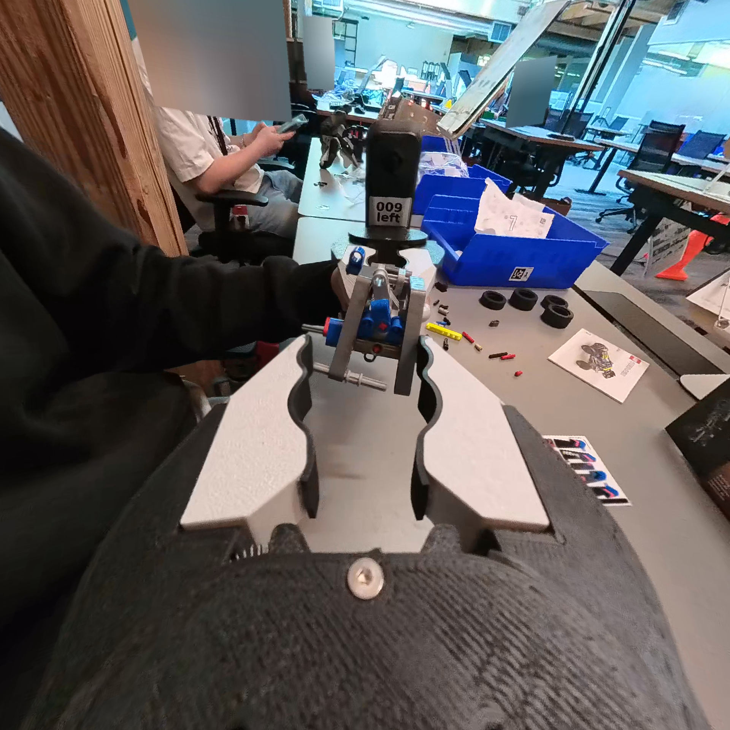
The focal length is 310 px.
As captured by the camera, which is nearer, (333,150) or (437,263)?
(437,263)

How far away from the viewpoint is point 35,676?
15.7 centimetres

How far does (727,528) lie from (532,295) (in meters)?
0.389

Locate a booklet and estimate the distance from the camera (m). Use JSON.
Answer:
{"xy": [598, 363], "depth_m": 0.460}

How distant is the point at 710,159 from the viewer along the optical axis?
13.065 ft

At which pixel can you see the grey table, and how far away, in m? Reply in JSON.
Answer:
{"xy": [533, 395], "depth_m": 0.395}

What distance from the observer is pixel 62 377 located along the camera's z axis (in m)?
0.229

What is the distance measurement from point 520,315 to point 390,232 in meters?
0.358

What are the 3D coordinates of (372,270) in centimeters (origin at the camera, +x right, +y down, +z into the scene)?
(0.4, -4.9, 16.0)

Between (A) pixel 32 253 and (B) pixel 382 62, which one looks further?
(B) pixel 382 62

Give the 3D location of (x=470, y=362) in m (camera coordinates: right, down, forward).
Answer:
(0.148, -0.004, 0.429)

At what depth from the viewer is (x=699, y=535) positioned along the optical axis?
28.5 cm

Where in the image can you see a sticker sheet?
(586, 470)

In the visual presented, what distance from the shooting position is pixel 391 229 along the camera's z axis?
291mm

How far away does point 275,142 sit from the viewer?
3.563 ft

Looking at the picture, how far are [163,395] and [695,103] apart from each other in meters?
6.997

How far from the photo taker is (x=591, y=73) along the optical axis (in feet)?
10.401

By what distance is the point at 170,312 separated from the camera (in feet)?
1.042

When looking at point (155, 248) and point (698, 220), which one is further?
point (698, 220)

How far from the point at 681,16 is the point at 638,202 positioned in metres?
5.461
